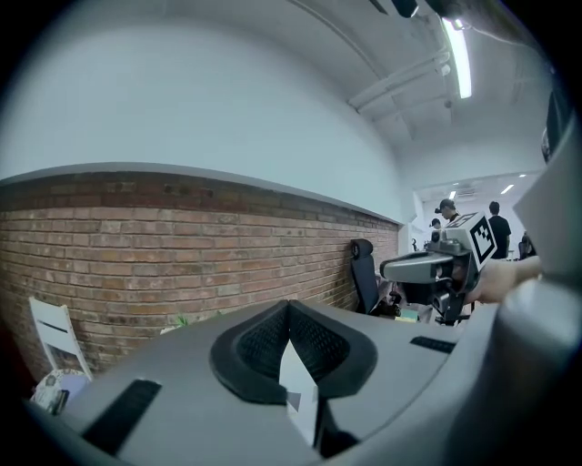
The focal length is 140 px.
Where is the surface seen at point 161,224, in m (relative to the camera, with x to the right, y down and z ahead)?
(-0.530, -0.041, 0.456)

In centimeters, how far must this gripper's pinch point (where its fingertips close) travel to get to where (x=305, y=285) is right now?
82.2

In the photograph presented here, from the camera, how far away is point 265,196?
0.732m

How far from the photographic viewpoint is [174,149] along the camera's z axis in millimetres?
372

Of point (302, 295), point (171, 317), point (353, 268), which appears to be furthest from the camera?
point (353, 268)

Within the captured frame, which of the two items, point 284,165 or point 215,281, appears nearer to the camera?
point 215,281

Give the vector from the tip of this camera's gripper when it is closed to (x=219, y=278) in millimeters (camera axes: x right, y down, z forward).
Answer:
(-326, 153, 479)

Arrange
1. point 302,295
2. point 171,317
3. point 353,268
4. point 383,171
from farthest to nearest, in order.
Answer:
point 383,171 > point 353,268 > point 302,295 > point 171,317

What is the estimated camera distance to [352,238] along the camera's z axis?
1.208 metres

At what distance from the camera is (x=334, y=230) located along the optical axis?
105.6 cm

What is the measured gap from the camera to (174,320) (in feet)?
1.478

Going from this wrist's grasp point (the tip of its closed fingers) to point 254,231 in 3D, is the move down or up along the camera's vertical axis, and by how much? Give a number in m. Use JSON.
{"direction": "up", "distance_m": 0.066}

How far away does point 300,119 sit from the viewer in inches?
28.38

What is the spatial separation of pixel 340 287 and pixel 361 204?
2.401 feet

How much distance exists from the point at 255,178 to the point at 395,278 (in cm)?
58.4

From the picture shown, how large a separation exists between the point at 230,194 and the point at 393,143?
122.51 inches

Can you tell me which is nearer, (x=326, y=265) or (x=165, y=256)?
(x=165, y=256)

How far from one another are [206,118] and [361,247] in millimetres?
1273

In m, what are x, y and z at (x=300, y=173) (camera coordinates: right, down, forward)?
(0.070, -0.327, 0.700)

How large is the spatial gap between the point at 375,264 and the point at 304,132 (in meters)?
1.609

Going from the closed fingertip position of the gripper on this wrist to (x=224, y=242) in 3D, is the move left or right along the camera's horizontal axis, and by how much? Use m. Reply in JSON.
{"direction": "left", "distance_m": 0.305}

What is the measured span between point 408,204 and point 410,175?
60.8 centimetres

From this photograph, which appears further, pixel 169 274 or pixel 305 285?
pixel 305 285

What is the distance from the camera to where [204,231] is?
1.836 ft

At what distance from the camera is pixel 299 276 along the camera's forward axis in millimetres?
849

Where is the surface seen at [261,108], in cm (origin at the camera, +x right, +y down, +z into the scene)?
(-13.8, -66.7, 57.1)

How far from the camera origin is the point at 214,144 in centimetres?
45.5
